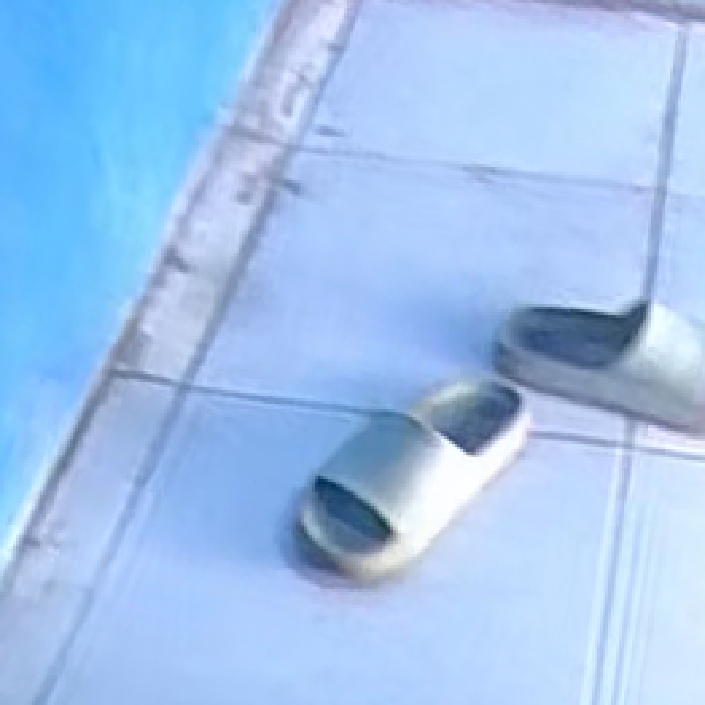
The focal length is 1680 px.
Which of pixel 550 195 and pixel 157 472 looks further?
pixel 550 195

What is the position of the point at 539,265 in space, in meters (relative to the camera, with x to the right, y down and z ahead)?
(0.193, -0.090, 1.729)

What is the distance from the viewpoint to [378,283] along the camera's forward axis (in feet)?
5.65

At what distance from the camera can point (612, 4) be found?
208.1 cm

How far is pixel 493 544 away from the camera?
4.698ft

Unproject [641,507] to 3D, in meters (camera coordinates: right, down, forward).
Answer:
(0.254, 0.137, 1.467)

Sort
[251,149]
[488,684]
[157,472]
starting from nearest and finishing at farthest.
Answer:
[488,684] < [157,472] < [251,149]

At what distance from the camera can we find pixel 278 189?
182.6cm

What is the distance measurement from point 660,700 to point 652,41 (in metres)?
0.99

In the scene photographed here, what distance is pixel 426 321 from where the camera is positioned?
1673 millimetres

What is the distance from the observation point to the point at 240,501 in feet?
4.79

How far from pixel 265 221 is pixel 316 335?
19.2 centimetres

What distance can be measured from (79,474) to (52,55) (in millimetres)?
387

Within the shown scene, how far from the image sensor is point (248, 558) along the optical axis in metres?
1.43

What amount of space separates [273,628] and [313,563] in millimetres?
70

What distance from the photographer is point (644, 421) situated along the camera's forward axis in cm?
151.3

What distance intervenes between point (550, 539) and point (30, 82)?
0.56 metres

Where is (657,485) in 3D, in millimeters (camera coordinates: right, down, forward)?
(270, 119, 1476)

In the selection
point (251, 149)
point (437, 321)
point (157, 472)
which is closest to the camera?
point (157, 472)

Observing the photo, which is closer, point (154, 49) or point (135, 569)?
point (135, 569)

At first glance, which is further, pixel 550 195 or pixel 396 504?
pixel 550 195

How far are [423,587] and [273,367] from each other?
11.51 inches

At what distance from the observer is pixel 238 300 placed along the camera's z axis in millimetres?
1728
